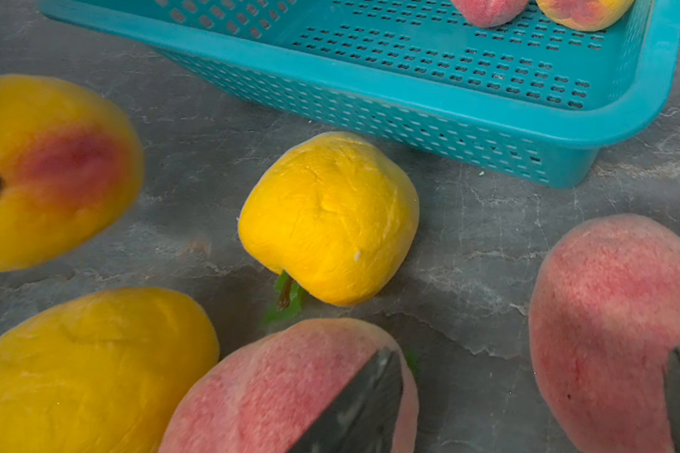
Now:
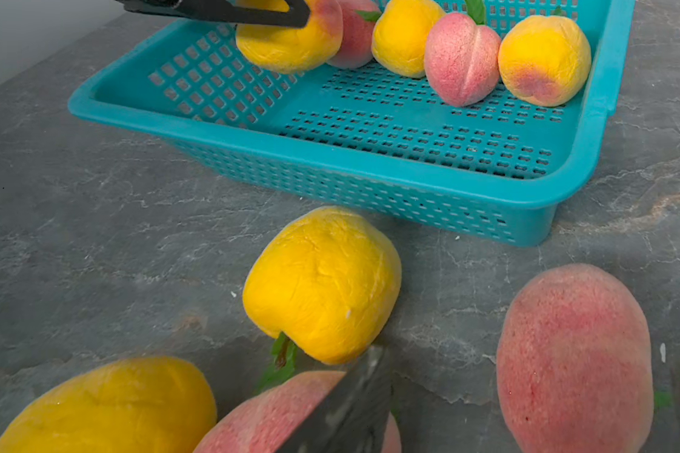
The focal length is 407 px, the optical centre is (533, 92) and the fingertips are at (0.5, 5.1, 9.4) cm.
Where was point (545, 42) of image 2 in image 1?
out of view
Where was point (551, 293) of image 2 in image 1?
[600, 250]
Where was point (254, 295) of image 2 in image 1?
[248, 229]
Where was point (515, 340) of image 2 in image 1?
[555, 302]
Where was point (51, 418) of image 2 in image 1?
[21, 354]
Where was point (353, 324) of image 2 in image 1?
[363, 267]
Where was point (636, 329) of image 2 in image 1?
out of view
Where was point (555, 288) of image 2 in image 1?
[606, 245]
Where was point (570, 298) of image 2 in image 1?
[625, 258]
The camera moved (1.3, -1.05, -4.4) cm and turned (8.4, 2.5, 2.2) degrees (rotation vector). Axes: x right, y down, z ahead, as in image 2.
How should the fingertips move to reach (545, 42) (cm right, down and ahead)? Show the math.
Same point in image 1: out of view, so can't triangulate
Estimated depth ≈ 32.5 cm
Right of the camera ≈ 0.9 cm
Down from the camera ≈ -3.7 cm
From the fingertips = (right, down, depth) - fingertips = (0.9, -3.7, 32.5) - (0.5, 5.1, 9.4) = (0.4, -8.8, 23.1) cm
Between the fingers? no
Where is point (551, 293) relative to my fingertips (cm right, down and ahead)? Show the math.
Same point in image 1: (600, 250)
Lens distortion: small
Without the rotation = (600, 250) rotated by (-8.4, -2.5, -2.2) degrees = (594, 319)
Shift in x = 594 - 551 = 43 px
Pixels from centre = 594 - 533 = 61 px
Depth = (focal length * move right - pixels from centre * move ahead) / shift = (407 * 1.3 - 61 * (-4.4)) / 43 = (529.1 - (-268.4)) / 43 = 797.5 / 43 = 18.5 cm
Right of the camera ≈ 0.8 cm
Down from the camera ≈ 8.5 cm
From the fingertips = (right, down, depth) - fingertips = (0.8, 8.5, 18.5) - (0.5, 5.1, 9.4) = (0.3, 3.4, 9.1) cm
Between the fingers? no
